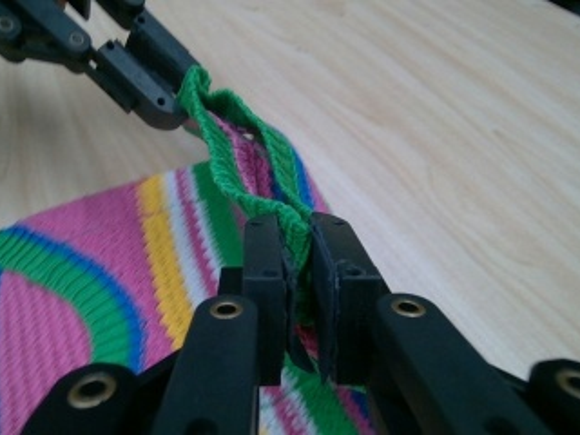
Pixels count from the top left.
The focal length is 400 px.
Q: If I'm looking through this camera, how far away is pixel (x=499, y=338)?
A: 18.4 centimetres
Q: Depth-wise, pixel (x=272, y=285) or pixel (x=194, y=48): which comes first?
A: pixel (x=272, y=285)
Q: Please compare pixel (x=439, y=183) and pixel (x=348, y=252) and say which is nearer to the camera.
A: pixel (x=348, y=252)
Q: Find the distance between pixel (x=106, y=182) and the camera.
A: 22.6 centimetres
